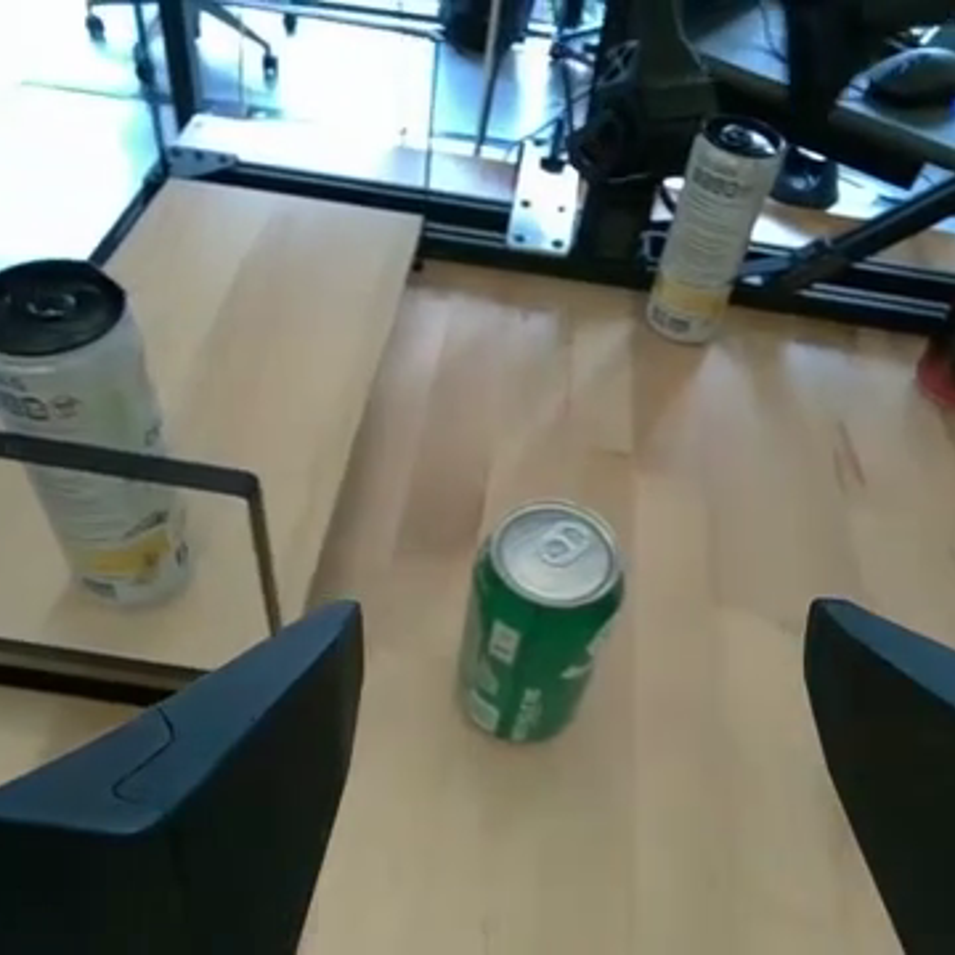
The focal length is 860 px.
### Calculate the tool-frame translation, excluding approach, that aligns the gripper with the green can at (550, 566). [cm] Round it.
1 cm to the right / 9 cm down.

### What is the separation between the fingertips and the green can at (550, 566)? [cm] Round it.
Approx. 24 cm.

